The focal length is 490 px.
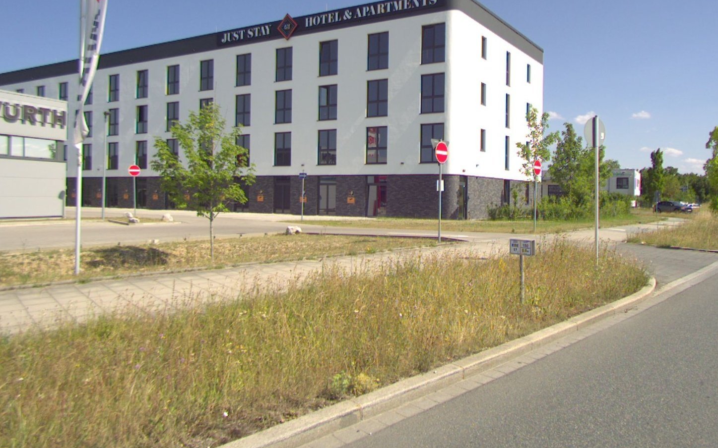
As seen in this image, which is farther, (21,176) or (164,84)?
(164,84)

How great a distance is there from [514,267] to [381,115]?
25.8 metres

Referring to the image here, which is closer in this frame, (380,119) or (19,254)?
(19,254)

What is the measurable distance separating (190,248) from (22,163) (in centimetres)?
1683

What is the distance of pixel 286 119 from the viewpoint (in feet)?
124

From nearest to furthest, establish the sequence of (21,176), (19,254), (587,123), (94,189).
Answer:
(587,123) → (19,254) → (21,176) → (94,189)

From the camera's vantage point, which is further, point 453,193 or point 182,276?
point 453,193

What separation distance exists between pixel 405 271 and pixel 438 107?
25.8m

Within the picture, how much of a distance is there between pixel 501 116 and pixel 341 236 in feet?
77.5

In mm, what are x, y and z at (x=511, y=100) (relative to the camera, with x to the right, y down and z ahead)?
(11898, -9295, 37668)

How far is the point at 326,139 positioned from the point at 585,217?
18.5 m

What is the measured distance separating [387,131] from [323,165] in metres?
5.68

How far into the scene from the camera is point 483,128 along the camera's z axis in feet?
112

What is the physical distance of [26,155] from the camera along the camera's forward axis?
1074 inches

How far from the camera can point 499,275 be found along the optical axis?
27.6 feet

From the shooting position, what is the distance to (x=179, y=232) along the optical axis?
21.8 metres

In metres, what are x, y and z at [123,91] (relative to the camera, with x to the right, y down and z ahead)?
(-22.22, -12.03, 46.65)

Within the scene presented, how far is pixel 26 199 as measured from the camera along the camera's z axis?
90.1 ft

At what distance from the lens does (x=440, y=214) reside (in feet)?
104

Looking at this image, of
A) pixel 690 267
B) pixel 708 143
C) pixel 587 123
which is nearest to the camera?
pixel 587 123

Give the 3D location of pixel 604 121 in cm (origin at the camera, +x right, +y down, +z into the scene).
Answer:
(497, -200, 974)

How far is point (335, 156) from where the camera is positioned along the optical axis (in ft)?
118

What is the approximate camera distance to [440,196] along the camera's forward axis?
3163cm
